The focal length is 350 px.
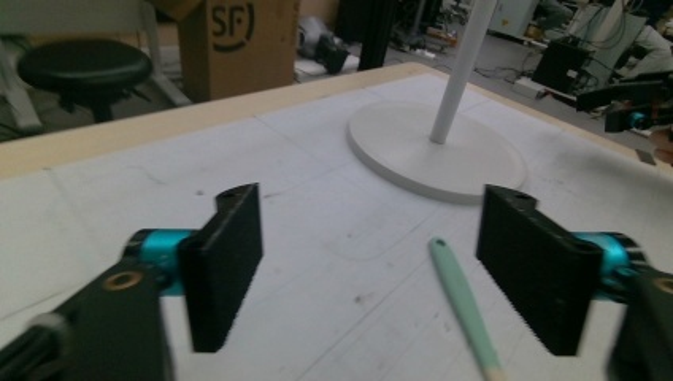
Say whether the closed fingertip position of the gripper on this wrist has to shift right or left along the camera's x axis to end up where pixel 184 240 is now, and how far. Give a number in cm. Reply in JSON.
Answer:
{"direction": "left", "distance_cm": 4.3}

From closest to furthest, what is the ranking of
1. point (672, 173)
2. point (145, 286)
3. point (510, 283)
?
point (145, 286) → point (510, 283) → point (672, 173)

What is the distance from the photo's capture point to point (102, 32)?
1.541 metres

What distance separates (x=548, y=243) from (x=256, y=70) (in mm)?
1829

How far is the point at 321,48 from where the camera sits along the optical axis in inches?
96.58

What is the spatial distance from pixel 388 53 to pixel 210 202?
320.1cm

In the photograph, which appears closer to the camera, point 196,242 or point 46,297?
point 196,242

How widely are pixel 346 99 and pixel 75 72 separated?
2.584 feet

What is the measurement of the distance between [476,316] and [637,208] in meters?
0.292

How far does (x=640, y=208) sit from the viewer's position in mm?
381

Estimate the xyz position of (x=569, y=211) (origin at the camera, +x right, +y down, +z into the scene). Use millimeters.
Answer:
(239, 22, 352)

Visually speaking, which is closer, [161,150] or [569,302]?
[569,302]

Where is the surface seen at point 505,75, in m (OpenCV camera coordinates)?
(1.601, -1.094, 3.251)

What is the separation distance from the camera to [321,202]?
0.976 feet

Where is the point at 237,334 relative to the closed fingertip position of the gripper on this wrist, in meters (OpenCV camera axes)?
(-0.065, 0.073, 0.080)

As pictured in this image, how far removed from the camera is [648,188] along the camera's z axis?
42.7 cm

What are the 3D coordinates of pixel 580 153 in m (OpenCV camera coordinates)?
(0.339, -0.052, 0.476)

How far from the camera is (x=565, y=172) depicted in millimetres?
422

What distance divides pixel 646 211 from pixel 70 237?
54.1 centimetres

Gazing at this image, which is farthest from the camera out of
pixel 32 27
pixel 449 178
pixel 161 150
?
pixel 32 27

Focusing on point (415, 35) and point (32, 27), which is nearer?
point (32, 27)

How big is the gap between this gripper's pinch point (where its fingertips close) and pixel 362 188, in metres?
0.212

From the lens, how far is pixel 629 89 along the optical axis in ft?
1.347

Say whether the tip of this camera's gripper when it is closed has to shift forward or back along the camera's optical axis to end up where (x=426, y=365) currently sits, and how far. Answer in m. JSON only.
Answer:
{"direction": "forward", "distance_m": 0.084}

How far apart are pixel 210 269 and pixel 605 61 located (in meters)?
3.778

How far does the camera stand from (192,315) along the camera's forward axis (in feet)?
0.247

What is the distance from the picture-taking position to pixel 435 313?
22.7 cm
